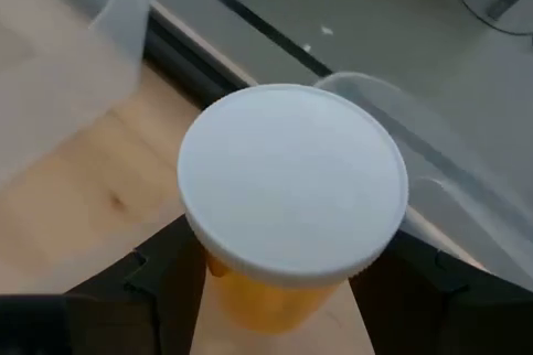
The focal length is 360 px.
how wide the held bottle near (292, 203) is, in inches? Around 1.7 in.
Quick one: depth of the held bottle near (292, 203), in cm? Around 6.6 cm.
